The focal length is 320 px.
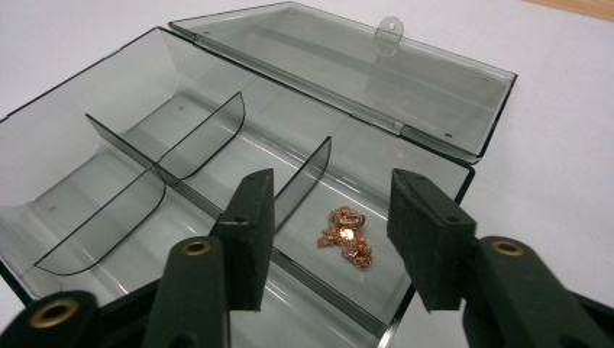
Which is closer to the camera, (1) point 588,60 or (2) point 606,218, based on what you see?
(2) point 606,218

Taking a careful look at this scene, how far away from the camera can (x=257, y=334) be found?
0.404 feet

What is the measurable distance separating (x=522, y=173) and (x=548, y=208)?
0.83 inches

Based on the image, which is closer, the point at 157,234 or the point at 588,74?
the point at 157,234

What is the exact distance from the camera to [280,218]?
14.5 cm

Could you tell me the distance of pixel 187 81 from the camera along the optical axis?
201mm

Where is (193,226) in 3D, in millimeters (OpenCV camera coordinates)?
(-54, 26, 151)

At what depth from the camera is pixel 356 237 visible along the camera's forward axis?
0.144m

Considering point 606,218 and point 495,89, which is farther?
point 495,89

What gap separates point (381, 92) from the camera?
200mm

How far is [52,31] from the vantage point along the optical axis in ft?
0.869

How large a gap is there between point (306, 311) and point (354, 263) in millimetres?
29

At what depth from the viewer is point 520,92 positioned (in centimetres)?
19.5

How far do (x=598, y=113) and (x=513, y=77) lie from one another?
5.0cm

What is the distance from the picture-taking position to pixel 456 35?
231 millimetres

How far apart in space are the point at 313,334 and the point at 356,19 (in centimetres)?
22.8

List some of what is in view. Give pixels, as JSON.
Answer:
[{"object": "copper-coloured chain", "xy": [345, 235]}]

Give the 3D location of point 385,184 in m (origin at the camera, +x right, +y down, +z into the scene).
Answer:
(0.040, 0.006, 0.158)
